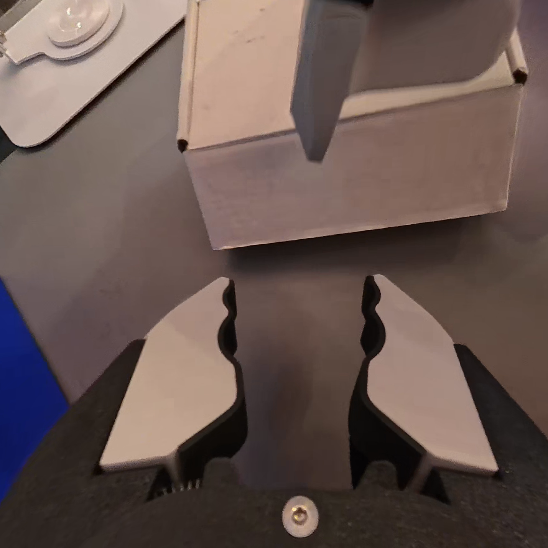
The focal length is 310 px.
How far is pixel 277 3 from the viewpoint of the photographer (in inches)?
6.94

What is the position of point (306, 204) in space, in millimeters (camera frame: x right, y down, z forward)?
(18, -34, 157)

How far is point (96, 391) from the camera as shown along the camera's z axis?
77mm

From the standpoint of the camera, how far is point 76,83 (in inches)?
11.66

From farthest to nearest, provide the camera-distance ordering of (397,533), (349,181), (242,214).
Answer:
1. (242,214)
2. (349,181)
3. (397,533)

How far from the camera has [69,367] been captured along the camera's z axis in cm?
20.4

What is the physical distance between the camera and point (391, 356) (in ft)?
0.266

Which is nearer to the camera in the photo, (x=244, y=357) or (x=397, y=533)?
(x=397, y=533)

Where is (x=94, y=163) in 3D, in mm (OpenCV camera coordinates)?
(-134, -83, 262)

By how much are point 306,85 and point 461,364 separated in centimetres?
9.3

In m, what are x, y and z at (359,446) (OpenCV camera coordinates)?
(0.022, 0.043, 0.071)

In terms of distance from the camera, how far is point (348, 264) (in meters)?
0.172

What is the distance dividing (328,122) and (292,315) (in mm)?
99

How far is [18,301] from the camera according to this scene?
0.236 metres

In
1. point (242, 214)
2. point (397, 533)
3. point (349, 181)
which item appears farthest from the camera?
point (242, 214)

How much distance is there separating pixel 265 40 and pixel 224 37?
0.081ft

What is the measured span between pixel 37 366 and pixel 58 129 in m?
0.195

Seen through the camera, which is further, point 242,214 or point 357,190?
point 242,214

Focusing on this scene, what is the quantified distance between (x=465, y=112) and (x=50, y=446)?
0.168 m

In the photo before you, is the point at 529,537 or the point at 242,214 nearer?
the point at 529,537

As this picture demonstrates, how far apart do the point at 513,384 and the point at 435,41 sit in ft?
0.456

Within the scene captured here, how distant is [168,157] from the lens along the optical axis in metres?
0.242

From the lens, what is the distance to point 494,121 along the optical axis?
0.122 m
